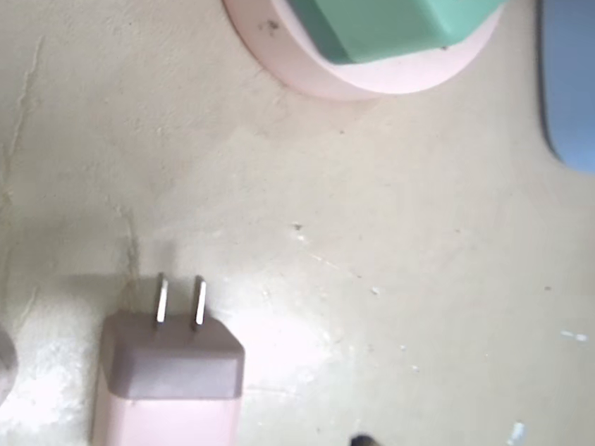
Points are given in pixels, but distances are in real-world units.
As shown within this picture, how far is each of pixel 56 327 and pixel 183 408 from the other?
4.7 cm

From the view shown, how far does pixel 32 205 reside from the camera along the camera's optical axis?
13.5 cm

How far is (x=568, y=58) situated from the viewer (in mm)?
219

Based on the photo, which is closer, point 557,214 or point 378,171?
point 378,171

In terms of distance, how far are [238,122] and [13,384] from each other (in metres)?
0.107

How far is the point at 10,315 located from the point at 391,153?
15.0 cm

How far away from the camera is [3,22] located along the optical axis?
0.397 ft

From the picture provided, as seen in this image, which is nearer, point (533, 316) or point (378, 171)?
point (378, 171)

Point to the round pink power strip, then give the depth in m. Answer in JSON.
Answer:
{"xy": [249, 1], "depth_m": 0.144}

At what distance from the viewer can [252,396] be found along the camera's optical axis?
0.186 m

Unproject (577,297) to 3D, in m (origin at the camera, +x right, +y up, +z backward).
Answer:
(0.120, -0.028, -0.265)

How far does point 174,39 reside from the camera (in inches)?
5.90

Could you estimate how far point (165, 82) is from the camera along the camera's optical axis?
15.0 cm

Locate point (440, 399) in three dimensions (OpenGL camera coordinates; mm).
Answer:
(53, -65, -231)

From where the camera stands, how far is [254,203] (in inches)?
6.87

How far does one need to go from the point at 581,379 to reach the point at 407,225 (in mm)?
120

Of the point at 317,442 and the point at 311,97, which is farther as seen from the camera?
the point at 317,442

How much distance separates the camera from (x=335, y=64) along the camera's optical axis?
145mm

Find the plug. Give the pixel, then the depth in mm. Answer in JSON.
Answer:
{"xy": [166, 428], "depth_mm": 142}
